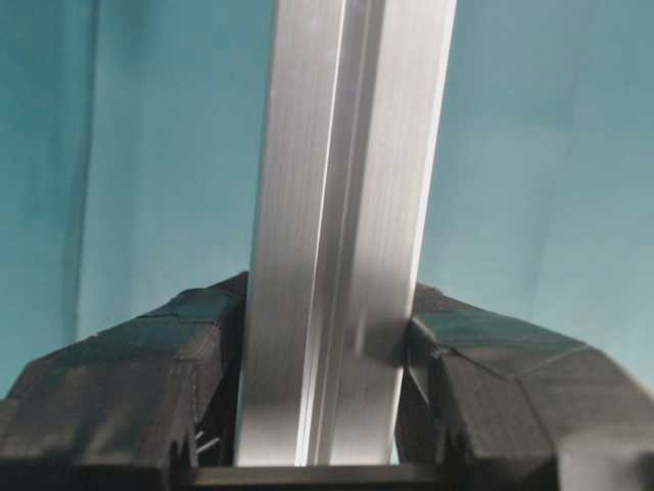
How far does point (x=259, y=367) lie from the point of view of this shot?
(a) 66 mm
(b) 113 mm
=> (b)
Which is further off, point (x=180, y=234) or point (x=336, y=446)?
(a) point (x=180, y=234)
(b) point (x=336, y=446)
=> (a)
Is point (x=568, y=149) less than 300 mm out from the lens?
(a) No
(b) Yes
=> (a)
Tell me how far it is between point (x=651, y=134) and point (x=259, y=367).
(a) 432 mm
(b) 884 mm
(c) 211 mm
(d) 1809 mm
=> (a)
How far does point (x=180, y=234) sit from point (x=568, y=149)?
(a) 456 mm
(b) 180 mm
(c) 287 mm
(d) 113 mm
=> (c)
I'm checking: point (x=199, y=40) further than 1100 mm from the camera?
(a) Yes
(b) No
=> (b)
Can you estimate how far point (x=336, y=446) is from point (x=199, y=40)?
(a) 212 mm
(b) 400 mm
(c) 755 mm
=> (b)
